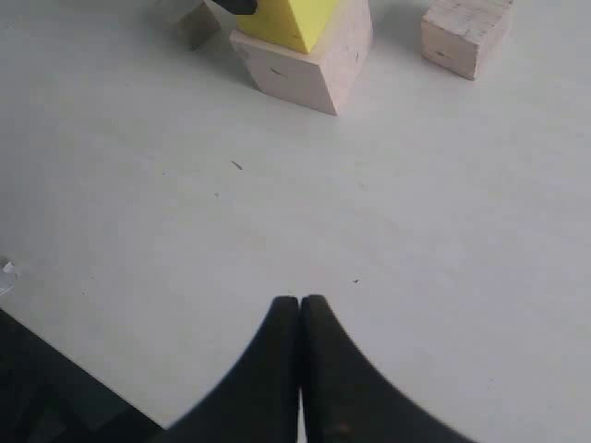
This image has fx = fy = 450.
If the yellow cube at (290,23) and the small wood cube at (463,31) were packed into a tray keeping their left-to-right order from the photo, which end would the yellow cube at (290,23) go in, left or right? Left
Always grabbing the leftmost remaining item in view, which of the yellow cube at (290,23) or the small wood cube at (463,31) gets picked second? The small wood cube
